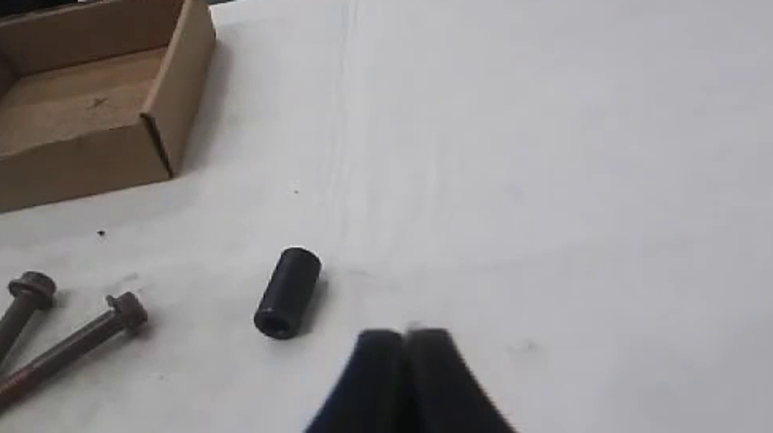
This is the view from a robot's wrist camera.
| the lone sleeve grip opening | 0.02 metres. |
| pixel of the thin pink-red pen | Thin pink-red pen not visible. |
